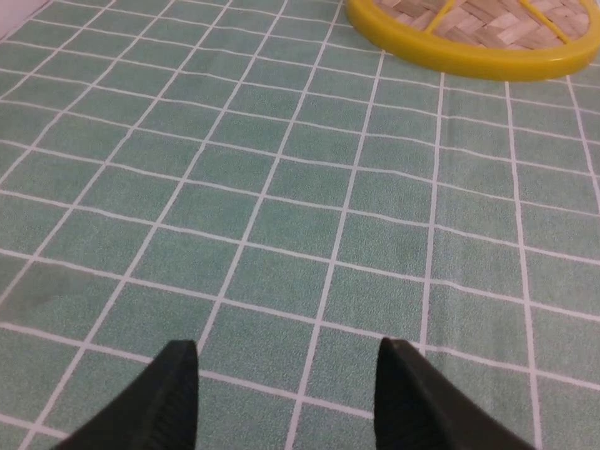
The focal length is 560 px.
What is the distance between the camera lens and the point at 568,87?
450mm

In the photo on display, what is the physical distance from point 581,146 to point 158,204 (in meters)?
0.280

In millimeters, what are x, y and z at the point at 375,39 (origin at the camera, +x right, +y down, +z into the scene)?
(61, -151, 469)

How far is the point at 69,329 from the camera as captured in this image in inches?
9.42

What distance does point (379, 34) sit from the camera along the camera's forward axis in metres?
0.462

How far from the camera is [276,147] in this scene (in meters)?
0.354

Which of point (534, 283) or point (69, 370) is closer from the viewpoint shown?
point (69, 370)

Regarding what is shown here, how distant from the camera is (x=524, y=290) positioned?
11.22 inches

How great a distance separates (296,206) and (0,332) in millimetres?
159

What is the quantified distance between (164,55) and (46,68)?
86 millimetres

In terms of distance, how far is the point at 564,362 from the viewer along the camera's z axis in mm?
255

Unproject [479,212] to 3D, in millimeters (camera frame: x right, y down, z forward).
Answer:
(101, -7, 327)

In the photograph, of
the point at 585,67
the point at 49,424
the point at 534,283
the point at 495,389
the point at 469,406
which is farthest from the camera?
the point at 585,67

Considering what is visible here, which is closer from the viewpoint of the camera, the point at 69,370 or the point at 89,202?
the point at 69,370

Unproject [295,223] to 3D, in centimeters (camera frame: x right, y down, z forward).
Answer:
(-0.2, -0.1, 30.4)

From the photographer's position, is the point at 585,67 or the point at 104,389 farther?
the point at 585,67

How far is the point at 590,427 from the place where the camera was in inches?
9.15

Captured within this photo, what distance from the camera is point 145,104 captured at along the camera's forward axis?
0.376m

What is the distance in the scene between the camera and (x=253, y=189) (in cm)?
32.1

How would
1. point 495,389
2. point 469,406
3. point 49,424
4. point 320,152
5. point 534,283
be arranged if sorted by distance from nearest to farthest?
point 469,406, point 49,424, point 495,389, point 534,283, point 320,152

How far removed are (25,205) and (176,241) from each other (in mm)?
86

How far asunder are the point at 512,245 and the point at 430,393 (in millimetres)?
235

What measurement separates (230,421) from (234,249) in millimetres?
93
